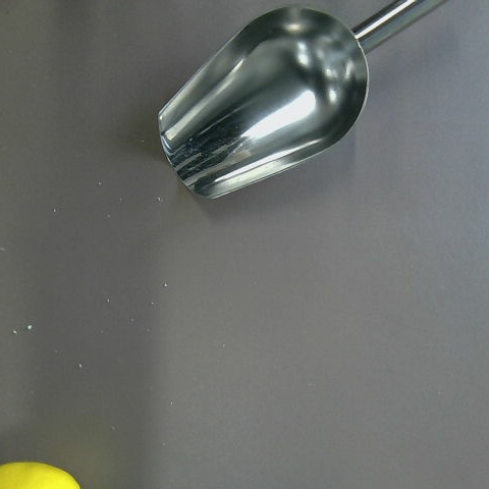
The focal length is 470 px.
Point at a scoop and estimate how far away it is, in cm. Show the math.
Pixel: (268, 102)
Endpoints: (248, 23), (350, 130)
Span in pixels = sqrt((350 - 248)^2 + (130 - 23)^2) = 148 px
Physical span: about 9.4 cm
Depth = focal length * physical span / span in pixels = 470 * 9.4 / 148 = 29.9 cm
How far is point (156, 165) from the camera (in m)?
0.342
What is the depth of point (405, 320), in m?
0.351
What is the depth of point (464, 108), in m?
0.349
